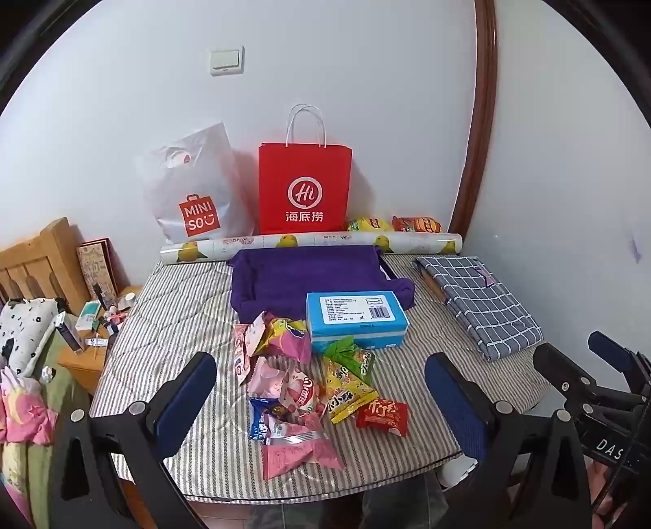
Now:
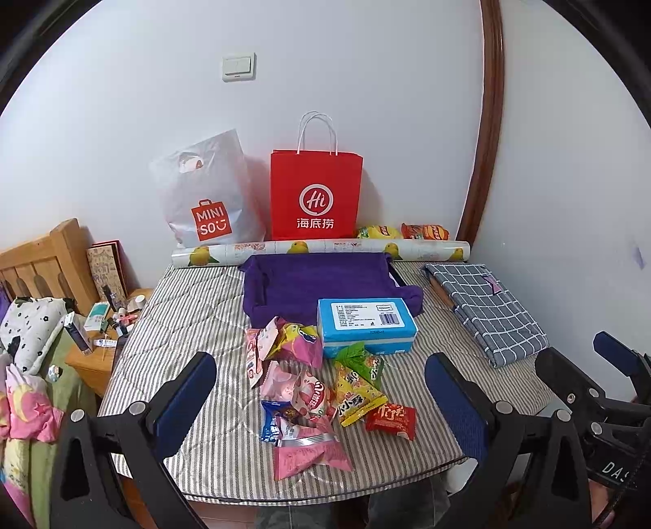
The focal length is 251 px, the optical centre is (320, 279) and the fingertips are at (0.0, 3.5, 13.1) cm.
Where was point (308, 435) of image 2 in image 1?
[296, 433]
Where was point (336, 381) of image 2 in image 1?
[325, 376]
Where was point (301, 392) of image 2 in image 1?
[290, 388]
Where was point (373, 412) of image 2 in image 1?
[364, 408]
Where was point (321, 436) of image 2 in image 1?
[310, 433]
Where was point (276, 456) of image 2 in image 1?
[265, 454]
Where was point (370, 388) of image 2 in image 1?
[360, 383]
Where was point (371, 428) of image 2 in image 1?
[362, 424]
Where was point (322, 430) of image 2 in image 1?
[311, 428]
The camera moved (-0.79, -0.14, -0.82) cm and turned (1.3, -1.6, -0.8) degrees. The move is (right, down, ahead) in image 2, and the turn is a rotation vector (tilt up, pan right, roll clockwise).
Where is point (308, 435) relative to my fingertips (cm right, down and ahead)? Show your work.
Match in image 1: (296, 433)
Lens distortion: too large to triangulate
Depth by eye ≈ 24.0 cm
Right of the camera ≈ -1.3 cm
Down from the camera ≈ 17.4 cm
From the fingertips = (right, down, depth) − fingertips = (-1.3, 17.4, 24.0) − (0.0, 3.5, 13.1) = (-1.3, 13.9, 10.9) cm
Between the fingers? no
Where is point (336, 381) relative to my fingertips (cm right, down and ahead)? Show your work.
Match in image 1: (325, 376)
Lens distortion: small
Without the rotation = (325, 376) rotated by (-1.3, 1.6, 0.8) degrees = (331, 383)
Disparity in x = 331 − 336 = -5 px, too small to triangulate
Depth by eye ≈ 31.5 cm
Right of the camera ≈ 2.1 cm
Down from the camera ≈ 13.5 cm
From the fingertips = (right, down, depth) − fingertips = (2.1, 13.5, 31.5) − (0.0, 3.5, 13.1) = (2.1, 10.0, 18.4) cm
Between the fingers? no
